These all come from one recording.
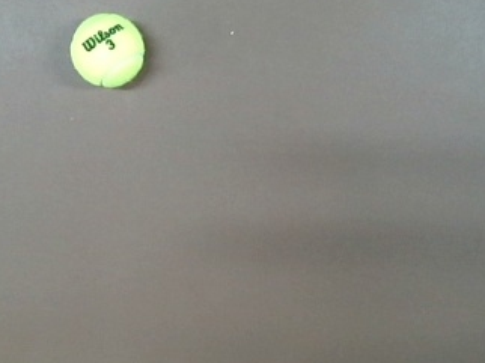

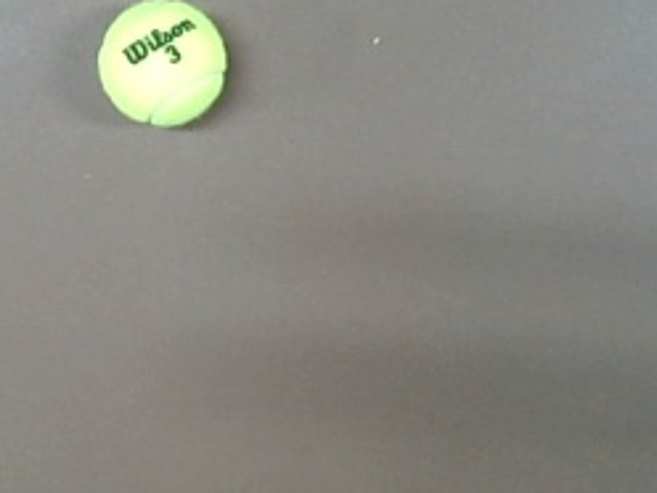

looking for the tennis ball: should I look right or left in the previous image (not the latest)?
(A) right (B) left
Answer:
B
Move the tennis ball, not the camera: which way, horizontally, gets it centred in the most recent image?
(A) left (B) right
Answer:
B
